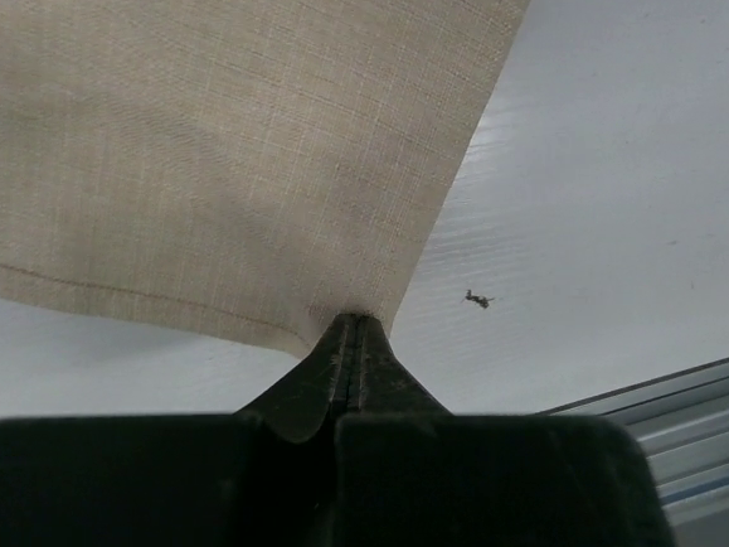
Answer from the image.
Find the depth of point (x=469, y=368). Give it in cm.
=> Around 20 cm.
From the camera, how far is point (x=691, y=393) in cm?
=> Maybe 24 cm.
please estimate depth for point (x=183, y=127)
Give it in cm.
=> Maybe 14 cm.
